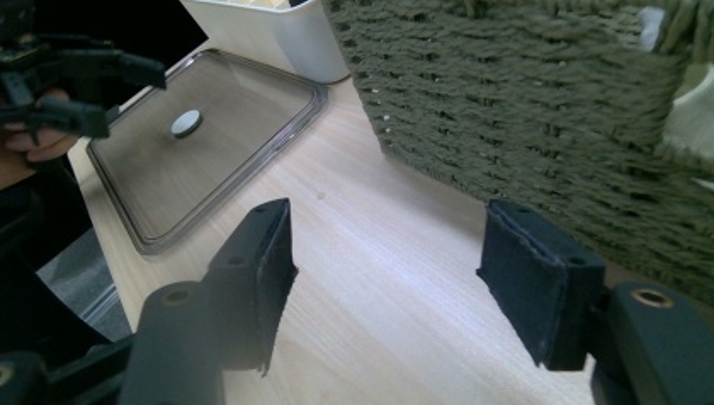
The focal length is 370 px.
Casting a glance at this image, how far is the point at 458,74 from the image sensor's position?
15.1cm

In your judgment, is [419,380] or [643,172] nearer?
[643,172]

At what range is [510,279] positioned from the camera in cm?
8.7

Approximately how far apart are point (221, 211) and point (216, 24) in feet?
0.821

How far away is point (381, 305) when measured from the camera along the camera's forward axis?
0.192m

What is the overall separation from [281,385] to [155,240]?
0.163 meters

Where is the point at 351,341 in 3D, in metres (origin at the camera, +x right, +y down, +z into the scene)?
(-0.003, 0.070, 0.186)

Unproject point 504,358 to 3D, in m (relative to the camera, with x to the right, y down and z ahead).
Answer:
(0.062, 0.066, 0.156)

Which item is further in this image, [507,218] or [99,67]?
[99,67]

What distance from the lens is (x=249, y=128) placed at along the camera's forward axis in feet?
1.126

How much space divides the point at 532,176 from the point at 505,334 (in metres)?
0.070

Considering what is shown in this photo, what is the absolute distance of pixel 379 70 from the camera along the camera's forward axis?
0.617 feet

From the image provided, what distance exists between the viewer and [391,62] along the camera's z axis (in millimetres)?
177

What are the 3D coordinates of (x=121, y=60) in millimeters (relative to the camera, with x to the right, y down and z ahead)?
(-207, -125, 321)

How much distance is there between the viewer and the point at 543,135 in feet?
0.462

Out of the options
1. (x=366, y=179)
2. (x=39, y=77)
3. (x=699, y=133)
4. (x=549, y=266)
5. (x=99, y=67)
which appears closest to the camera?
(x=549, y=266)

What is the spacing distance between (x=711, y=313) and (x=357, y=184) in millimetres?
181

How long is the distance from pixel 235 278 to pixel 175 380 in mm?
23

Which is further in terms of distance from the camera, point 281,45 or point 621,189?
point 281,45

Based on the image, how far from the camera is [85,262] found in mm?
1389

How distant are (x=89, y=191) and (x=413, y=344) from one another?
384mm

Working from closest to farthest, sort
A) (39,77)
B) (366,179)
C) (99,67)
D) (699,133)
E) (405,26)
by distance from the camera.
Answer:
(699,133) → (405,26) → (366,179) → (39,77) → (99,67)

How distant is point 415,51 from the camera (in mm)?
160
